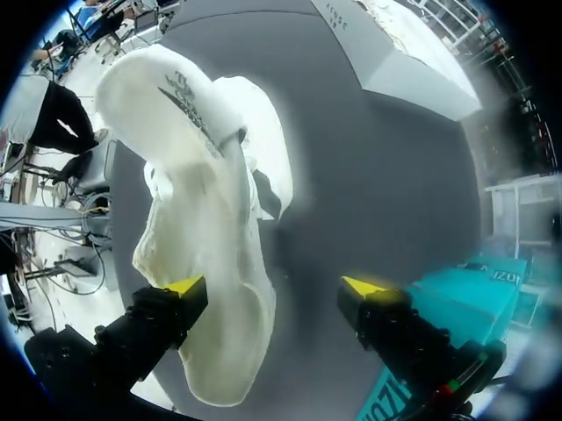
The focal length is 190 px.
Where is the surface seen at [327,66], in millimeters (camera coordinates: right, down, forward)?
(79, -222, 211)

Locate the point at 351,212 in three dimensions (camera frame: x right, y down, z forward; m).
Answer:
(0.087, 0.001, 0.200)

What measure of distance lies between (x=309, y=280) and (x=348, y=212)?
87mm

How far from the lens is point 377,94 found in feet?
0.700

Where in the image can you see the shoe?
(206, 220)

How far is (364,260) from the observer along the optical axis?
7.81 inches

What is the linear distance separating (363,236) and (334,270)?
5.4 centimetres

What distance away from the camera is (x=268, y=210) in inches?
7.59

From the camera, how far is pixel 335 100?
0.680 feet

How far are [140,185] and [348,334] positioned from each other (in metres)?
0.330

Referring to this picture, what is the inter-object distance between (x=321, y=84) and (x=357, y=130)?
0.082m

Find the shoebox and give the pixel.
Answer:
[456, 297]

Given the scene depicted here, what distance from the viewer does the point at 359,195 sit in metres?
0.202

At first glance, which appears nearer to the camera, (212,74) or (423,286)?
(423,286)

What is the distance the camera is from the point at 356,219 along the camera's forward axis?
20.0 cm

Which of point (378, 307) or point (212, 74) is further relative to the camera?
point (212, 74)

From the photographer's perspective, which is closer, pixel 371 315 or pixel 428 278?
pixel 371 315

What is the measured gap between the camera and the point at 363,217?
0.201 metres

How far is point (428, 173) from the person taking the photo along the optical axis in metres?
0.213
